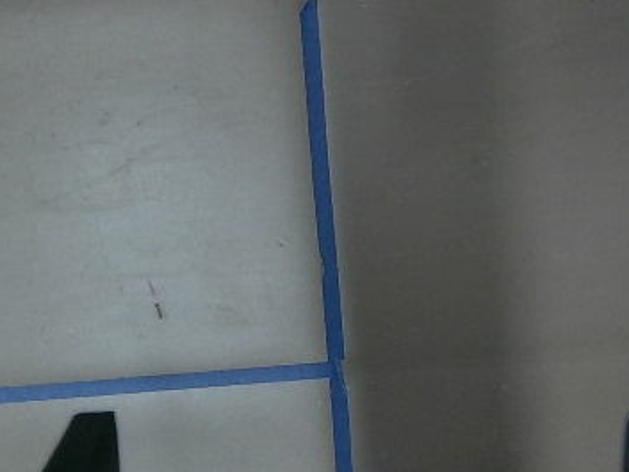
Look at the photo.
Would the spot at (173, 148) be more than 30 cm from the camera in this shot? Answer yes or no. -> yes
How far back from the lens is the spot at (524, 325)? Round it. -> about 50 cm
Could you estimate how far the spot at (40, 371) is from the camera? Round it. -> about 51 cm
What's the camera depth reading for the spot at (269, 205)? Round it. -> about 48 cm
